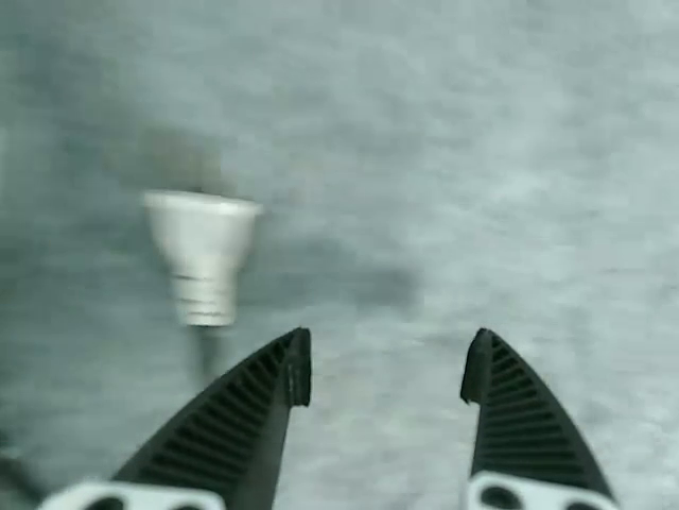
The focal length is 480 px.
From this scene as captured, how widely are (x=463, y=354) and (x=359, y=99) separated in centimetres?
8.5

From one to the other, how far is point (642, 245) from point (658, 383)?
0.044m

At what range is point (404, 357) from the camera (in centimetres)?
15.3

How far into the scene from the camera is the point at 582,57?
0.134 m

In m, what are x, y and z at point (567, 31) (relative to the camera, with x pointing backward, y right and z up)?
(-0.133, 0.061, 0.063)

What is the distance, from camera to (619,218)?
5.56 inches

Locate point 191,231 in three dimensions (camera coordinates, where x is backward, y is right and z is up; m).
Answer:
(-0.151, -0.050, 0.008)

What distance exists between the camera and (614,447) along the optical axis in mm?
153

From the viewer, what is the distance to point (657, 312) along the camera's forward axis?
5.72 inches

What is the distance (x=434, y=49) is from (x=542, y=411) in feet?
0.329

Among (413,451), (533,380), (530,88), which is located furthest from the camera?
(413,451)

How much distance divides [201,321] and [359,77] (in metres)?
0.091

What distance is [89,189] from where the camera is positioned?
0.498ft

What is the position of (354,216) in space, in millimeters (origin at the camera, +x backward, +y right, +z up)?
(-147, 2, 12)

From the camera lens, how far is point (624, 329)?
147 millimetres

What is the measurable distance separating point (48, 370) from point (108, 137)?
0.271 feet

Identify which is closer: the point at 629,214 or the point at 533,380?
the point at 533,380

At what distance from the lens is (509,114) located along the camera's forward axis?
13.8 cm

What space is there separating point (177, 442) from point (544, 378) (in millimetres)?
114

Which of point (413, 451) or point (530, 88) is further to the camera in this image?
point (413, 451)

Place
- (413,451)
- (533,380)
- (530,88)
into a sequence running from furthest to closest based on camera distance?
(413,451) > (530,88) > (533,380)

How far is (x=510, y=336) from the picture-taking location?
0.149m
